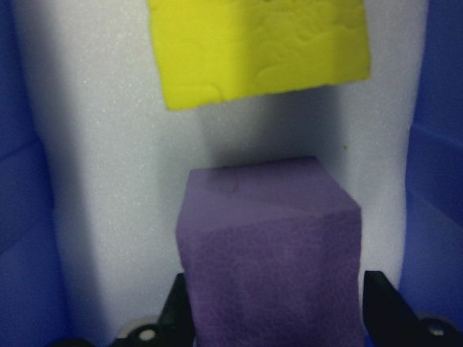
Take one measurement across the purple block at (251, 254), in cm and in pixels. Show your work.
Real size ≈ 6.2 cm
Opposite edges: (179, 256), (360, 252)
Size in pixels = √((360 - 179)² + (256 - 252)²) = 181 px
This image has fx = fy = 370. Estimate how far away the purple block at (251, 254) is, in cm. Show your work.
Depth = focal length · real size / size in pixels = 370 · 6.2 / 181 = 12.7 cm
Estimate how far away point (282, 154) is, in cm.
18.7
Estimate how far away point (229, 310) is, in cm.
12.8
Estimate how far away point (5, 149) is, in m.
0.155
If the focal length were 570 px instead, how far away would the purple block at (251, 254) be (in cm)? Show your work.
Depth = focal length · real size / size in pixels = 570 · 6.2 / 181 = 19.5 cm
